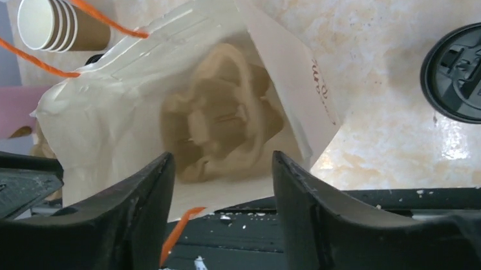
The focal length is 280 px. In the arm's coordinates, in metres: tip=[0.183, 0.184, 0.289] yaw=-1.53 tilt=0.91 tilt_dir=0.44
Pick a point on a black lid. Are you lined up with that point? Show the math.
Black lid: at (463, 64)
Going straight down, the gripper lands at: (314, 123)
Gap right in the image ≈ 0.144 m
Gap up in the image ≈ 0.063 m
Image right, in the arm's axes = (cos(yaw), sin(yaw)) = (cos(-1.53), sin(-1.53)) = (0.041, -0.999)
Image up, in the arm's axes = (-sin(yaw), cos(yaw)) = (0.999, 0.041)
Move = gap right × image right + gap up × image up = 0.144 × (0.041, -0.999) + 0.063 × (0.999, 0.041) = (0.069, -0.141) m
Goal = tip + move = (0.183, 0.184) + (0.069, -0.141) = (0.252, 0.043) m
Distance to move = √(0.069² + (-0.141)²) = 0.157 m
Lined up (within 0.02 m)? 0.157 ≥ 0.02, so no
